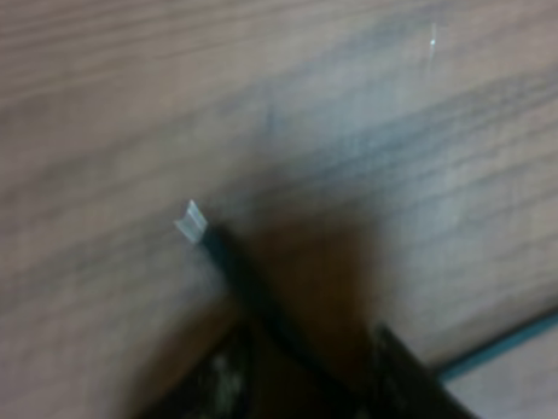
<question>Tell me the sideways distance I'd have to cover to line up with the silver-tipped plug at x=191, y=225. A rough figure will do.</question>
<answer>3 centimeters to the left.</answer>
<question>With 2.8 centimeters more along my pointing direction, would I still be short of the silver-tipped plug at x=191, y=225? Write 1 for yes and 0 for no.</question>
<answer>0</answer>
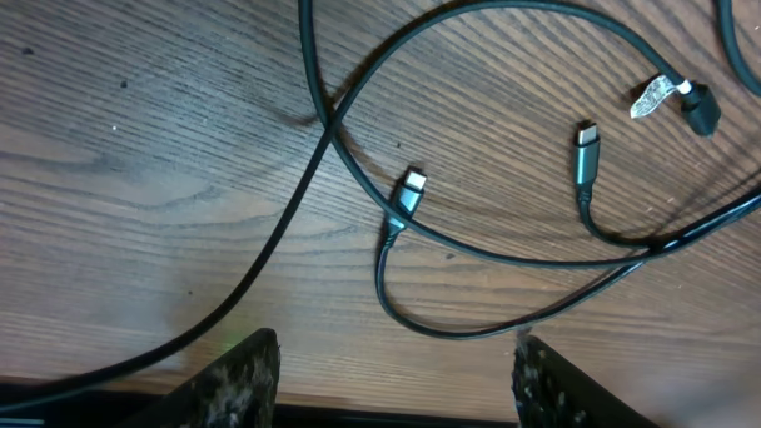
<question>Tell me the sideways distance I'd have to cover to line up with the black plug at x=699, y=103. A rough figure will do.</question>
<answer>12 centimeters to the right.</answer>
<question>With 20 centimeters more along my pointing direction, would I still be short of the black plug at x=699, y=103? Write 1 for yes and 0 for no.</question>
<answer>0</answer>
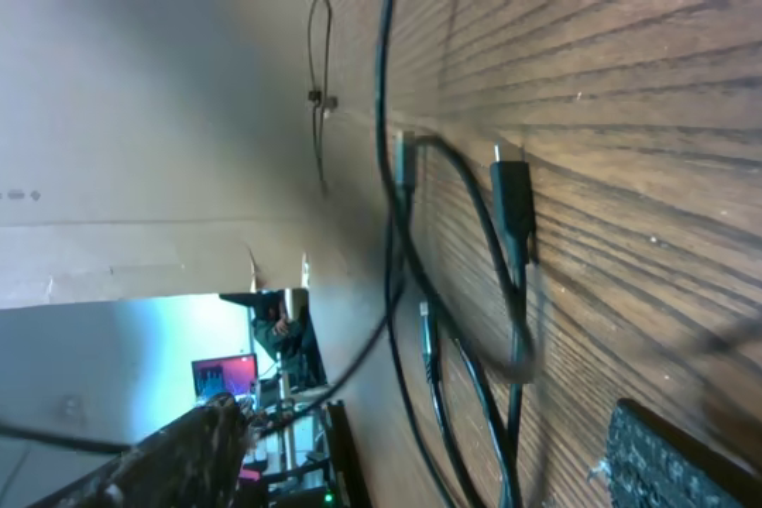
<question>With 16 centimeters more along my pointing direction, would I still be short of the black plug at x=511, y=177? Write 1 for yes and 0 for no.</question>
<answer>0</answer>
